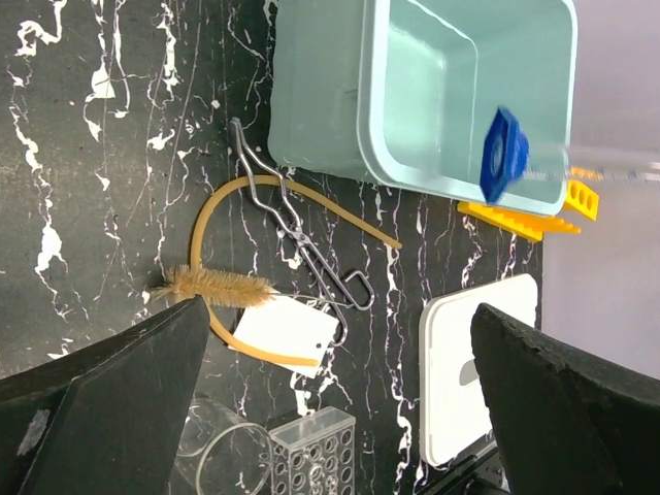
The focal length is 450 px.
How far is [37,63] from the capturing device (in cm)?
26.8

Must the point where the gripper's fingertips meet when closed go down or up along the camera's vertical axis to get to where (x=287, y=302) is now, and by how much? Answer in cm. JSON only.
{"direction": "down", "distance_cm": 2.9}

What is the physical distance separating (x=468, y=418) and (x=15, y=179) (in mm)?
564

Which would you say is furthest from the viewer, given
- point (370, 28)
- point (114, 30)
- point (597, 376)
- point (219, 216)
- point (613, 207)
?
point (613, 207)

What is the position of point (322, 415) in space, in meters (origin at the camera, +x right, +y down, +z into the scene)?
(-0.007, 0.160, 0.425)

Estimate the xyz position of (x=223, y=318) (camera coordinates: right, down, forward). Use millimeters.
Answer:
(-85, 57, 360)

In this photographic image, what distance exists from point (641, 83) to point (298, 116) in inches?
24.08

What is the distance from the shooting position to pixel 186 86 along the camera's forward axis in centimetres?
32.9

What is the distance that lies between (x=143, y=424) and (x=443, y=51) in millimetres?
515

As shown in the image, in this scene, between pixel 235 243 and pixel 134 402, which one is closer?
pixel 134 402

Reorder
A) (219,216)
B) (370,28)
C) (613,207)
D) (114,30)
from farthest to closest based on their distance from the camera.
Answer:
(613,207) → (219,216) → (114,30) → (370,28)

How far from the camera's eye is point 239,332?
365mm

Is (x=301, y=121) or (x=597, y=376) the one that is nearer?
(x=597, y=376)

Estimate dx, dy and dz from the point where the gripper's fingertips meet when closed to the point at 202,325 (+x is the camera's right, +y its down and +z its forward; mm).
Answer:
(-43, 6, -4)

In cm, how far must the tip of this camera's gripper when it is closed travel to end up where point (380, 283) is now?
33.7

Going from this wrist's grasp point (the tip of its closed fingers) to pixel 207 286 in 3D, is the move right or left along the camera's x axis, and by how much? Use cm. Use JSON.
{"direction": "left", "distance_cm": 9.0}

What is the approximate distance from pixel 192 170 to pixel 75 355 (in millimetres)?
258

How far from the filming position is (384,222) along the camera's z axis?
479 millimetres

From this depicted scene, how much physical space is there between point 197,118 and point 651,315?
0.71 metres

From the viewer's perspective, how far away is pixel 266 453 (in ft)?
1.29

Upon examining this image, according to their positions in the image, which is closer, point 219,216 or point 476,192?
point 476,192

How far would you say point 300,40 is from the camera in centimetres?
32.9

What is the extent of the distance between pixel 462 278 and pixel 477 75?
0.25m

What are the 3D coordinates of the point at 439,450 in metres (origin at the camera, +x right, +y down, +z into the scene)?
(0.139, 0.255, 0.553)

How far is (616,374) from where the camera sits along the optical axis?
0.08 meters

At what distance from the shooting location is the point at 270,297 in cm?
36.8

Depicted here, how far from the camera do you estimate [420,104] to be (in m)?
0.50
